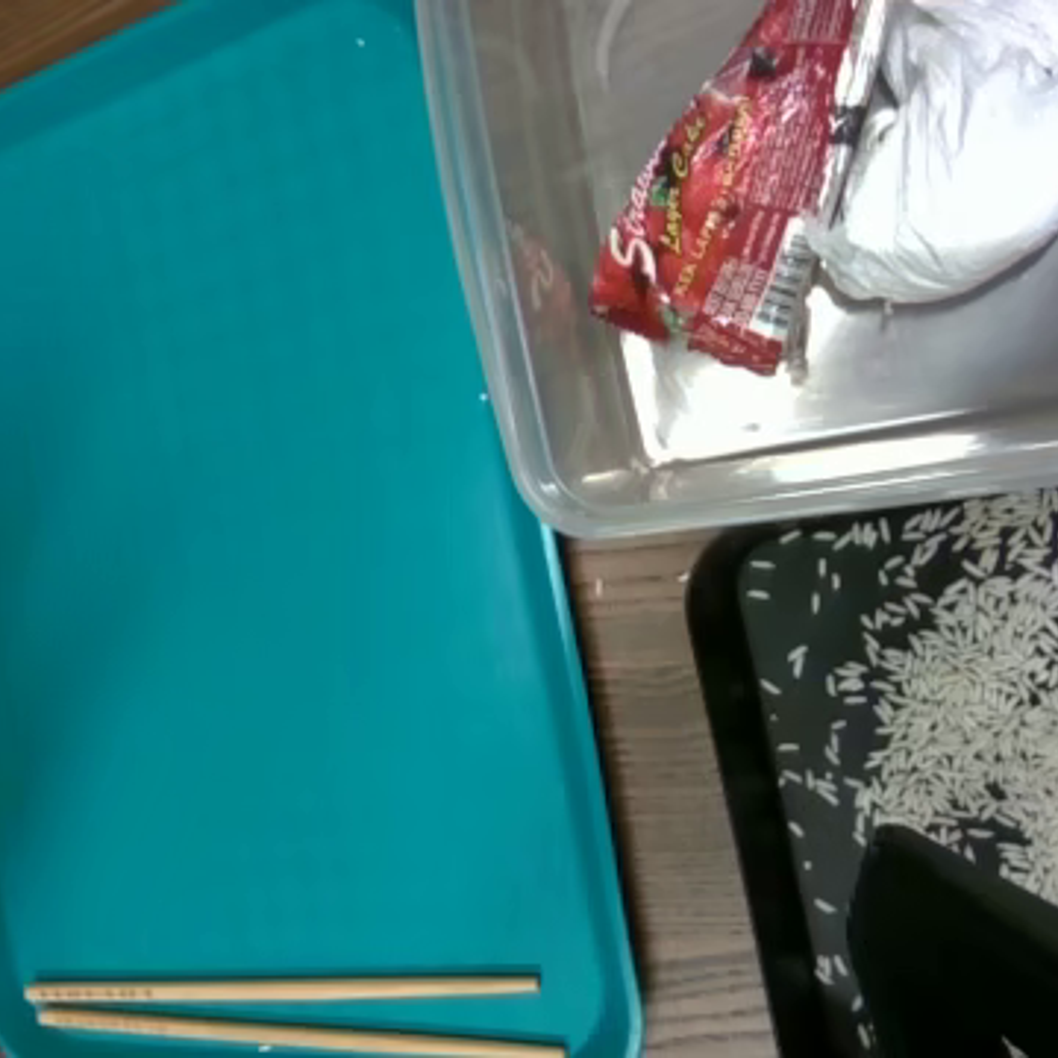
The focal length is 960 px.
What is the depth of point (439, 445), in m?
0.332
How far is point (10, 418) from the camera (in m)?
0.412
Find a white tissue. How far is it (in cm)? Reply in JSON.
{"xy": [991, 148], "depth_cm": 22.3}
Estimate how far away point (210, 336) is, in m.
0.368
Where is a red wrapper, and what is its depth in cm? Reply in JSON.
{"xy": [703, 265], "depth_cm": 27.1}
